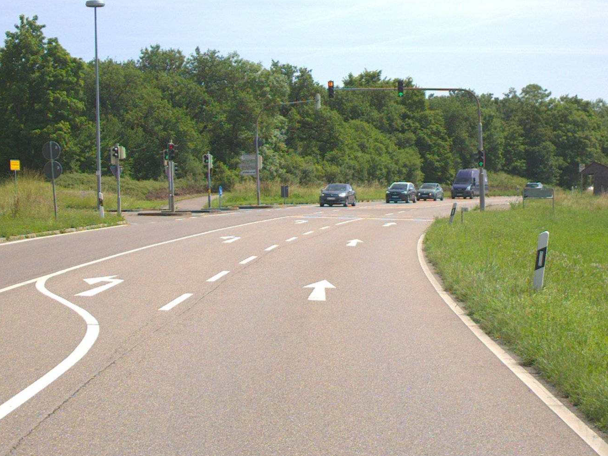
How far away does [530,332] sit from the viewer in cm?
1539

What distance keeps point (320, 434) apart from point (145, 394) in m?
2.17

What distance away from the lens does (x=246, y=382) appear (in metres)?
12.5

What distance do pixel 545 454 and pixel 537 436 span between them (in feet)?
2.03

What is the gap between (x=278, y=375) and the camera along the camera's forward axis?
42.6ft

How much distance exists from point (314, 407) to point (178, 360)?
3.09 metres

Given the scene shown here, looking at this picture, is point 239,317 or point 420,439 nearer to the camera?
point 420,439

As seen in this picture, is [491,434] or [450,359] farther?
[450,359]

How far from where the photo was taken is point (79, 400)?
11.3 meters

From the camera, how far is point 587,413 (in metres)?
11.0

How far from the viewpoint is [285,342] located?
51.7ft

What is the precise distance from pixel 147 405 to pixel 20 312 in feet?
26.3

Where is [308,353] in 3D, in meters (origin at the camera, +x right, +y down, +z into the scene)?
(0.04, 1.16, 14.75)

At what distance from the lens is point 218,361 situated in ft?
46.0

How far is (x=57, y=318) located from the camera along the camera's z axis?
1804 centimetres

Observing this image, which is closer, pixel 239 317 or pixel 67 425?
pixel 67 425

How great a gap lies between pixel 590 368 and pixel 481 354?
2.86 m

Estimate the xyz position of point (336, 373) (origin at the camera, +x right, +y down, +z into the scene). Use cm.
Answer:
(27, 120, 1318)

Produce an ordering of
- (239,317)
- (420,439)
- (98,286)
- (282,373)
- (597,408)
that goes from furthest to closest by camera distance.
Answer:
(98,286) > (239,317) > (282,373) > (597,408) > (420,439)

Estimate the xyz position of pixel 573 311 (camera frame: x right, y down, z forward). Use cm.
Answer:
(291, 89, 1716)

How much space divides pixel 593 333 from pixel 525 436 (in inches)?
180

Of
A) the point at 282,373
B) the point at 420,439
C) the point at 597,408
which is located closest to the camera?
the point at 420,439

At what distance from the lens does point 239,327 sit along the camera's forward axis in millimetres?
17457
